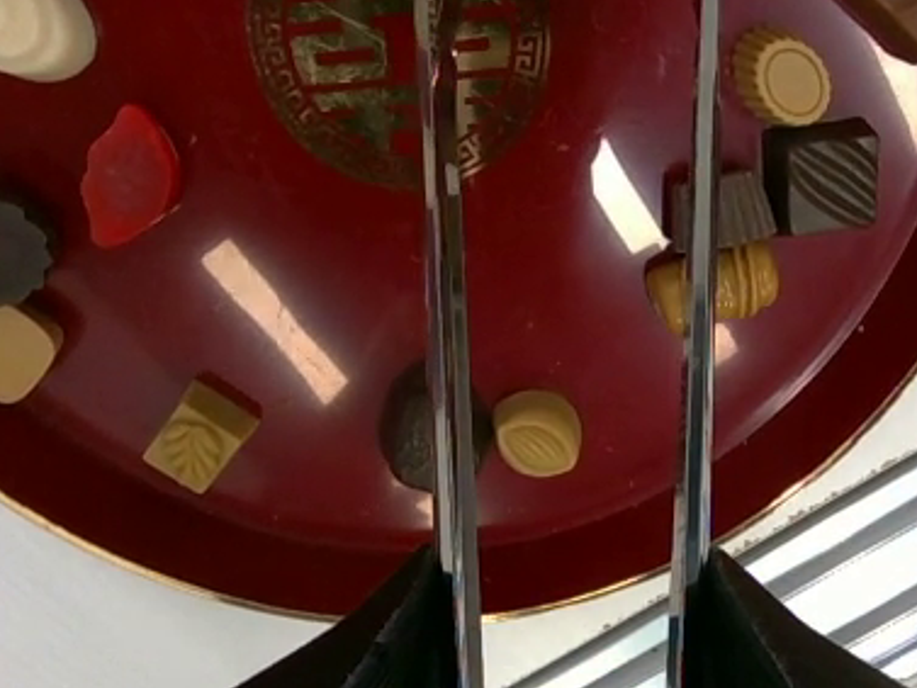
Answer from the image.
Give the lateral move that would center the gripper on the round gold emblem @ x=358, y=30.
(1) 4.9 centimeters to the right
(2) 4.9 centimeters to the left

2

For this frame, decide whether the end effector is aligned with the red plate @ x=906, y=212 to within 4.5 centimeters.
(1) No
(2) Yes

1

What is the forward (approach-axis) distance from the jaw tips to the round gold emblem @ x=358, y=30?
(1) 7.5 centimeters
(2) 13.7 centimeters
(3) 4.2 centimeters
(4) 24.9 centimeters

2

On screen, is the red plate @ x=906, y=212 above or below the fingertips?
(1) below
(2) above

2

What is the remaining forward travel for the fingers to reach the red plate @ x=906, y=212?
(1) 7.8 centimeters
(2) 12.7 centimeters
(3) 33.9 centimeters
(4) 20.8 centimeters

2

